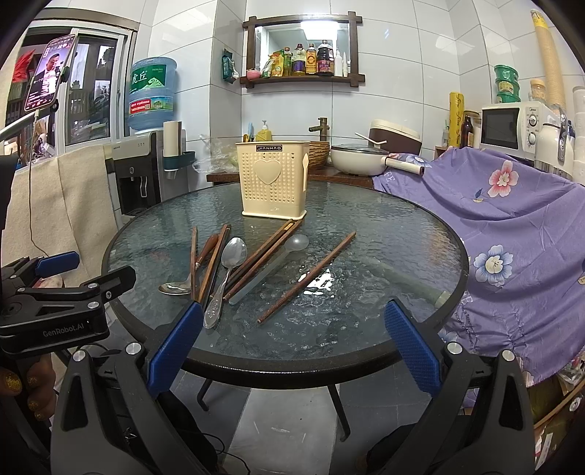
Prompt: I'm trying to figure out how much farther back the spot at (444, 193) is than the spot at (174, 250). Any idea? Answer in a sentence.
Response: I'd say 37.7 cm.

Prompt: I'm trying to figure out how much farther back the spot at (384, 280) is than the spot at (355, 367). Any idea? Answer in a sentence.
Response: I'd say 11.4 cm.

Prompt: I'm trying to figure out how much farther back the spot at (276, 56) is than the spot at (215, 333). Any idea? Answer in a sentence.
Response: I'd say 85.9 cm.

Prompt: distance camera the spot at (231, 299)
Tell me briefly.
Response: Depth: 23.5 cm.

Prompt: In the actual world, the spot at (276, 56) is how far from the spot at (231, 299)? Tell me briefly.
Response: Straight line: 141.3 cm.

